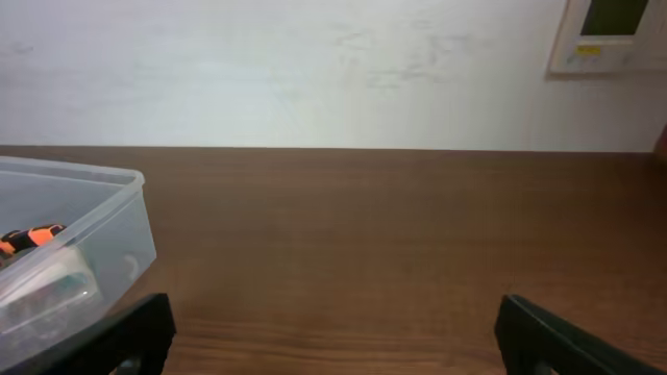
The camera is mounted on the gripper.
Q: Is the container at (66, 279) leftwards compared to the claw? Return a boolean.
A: True
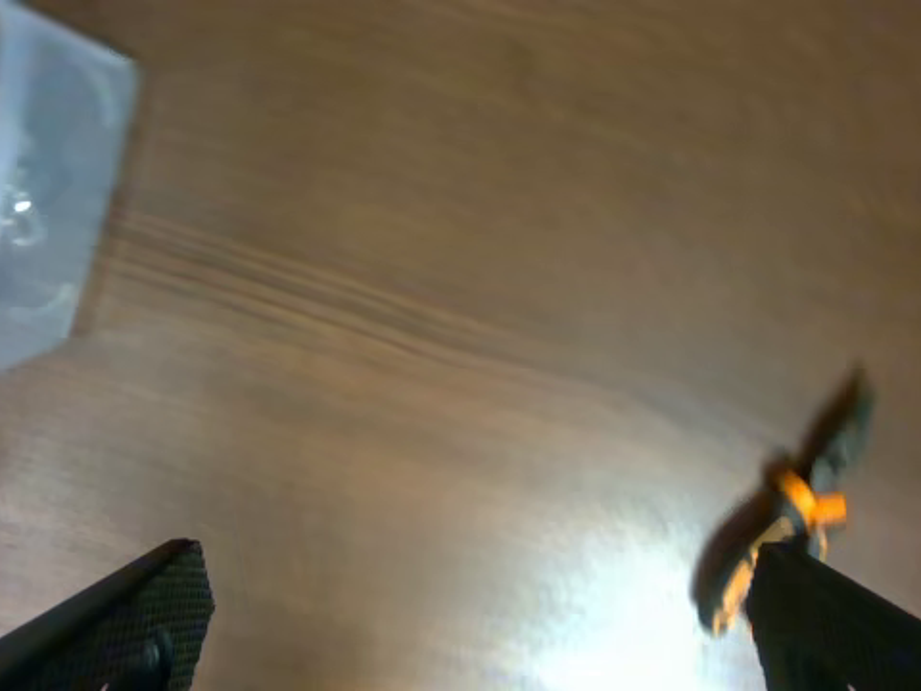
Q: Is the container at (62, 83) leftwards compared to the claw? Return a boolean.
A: True
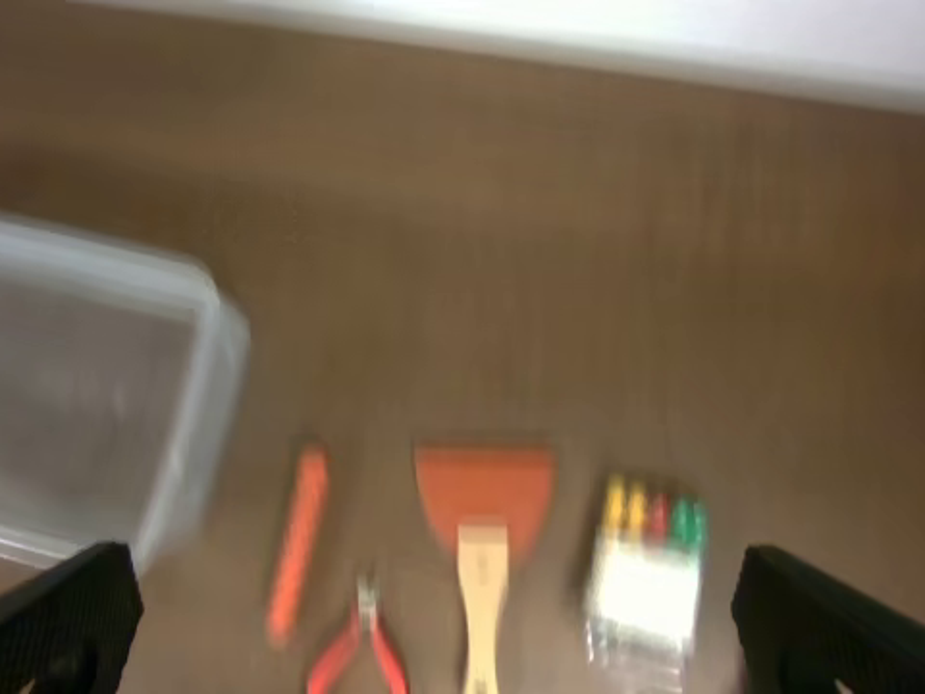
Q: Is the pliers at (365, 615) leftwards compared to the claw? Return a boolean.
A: True
